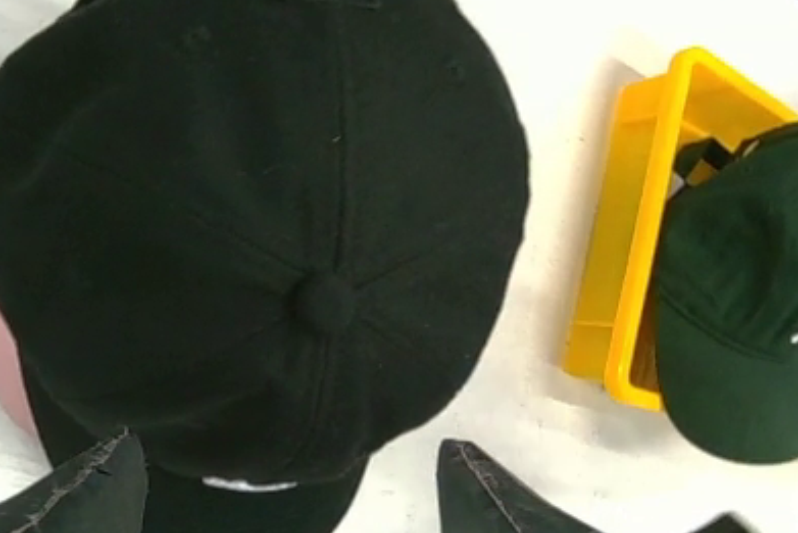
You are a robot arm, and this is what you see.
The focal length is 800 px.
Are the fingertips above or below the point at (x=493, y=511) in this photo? Above
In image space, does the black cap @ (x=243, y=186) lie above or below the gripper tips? Above
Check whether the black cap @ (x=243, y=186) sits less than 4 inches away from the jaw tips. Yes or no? Yes
